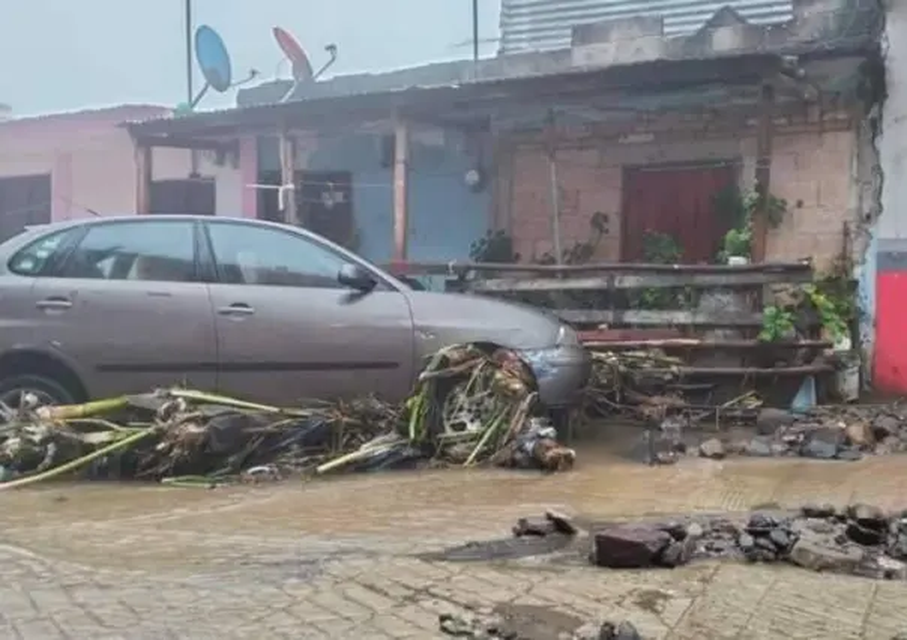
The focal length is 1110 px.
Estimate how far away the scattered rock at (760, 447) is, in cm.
778.1
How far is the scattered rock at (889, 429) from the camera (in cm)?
828.1
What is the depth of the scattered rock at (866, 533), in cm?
451.2
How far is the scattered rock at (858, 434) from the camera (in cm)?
797.7
